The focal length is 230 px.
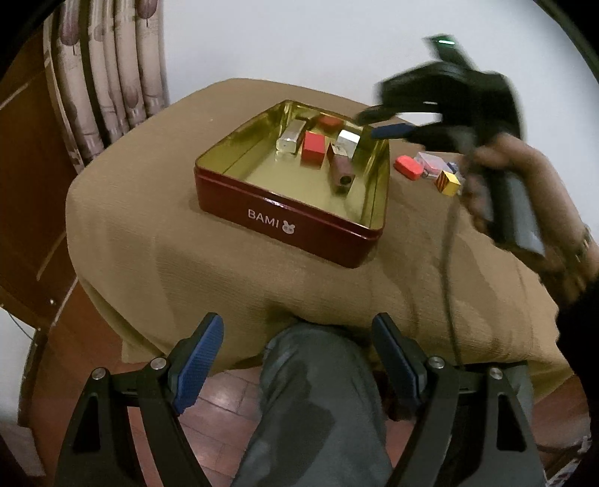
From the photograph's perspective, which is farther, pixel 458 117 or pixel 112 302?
pixel 112 302

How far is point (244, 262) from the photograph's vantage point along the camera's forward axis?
7.29 inches

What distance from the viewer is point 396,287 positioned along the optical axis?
19.5cm

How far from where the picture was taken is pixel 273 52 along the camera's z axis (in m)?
0.451

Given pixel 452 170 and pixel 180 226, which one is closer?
pixel 180 226

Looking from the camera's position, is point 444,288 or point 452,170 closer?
point 444,288

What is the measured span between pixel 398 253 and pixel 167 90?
90.4cm

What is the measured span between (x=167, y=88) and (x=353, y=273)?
894 mm

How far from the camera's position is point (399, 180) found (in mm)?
302

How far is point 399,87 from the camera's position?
0.131m

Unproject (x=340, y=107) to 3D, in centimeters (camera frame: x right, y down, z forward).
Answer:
(10.0, -32.7, 45.5)

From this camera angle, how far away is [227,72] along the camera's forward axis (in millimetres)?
524

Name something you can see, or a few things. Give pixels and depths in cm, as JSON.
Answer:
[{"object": "red box", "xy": [312, 148], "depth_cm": 27.9}, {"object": "slim brown box", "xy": [341, 174], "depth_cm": 25.5}, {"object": "dark red BAMI tin", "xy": [285, 221], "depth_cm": 17.9}, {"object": "white cube", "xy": [349, 140], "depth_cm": 28.7}, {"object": "long silver box", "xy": [292, 139], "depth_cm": 27.8}, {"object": "small red case", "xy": [328, 121], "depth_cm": 31.3}]

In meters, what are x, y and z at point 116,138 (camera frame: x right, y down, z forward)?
(-0.586, -0.361, 0.515)

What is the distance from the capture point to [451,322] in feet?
0.597

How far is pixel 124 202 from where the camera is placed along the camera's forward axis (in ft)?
0.656

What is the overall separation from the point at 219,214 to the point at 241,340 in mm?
137

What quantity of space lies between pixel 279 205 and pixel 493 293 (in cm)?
28.2
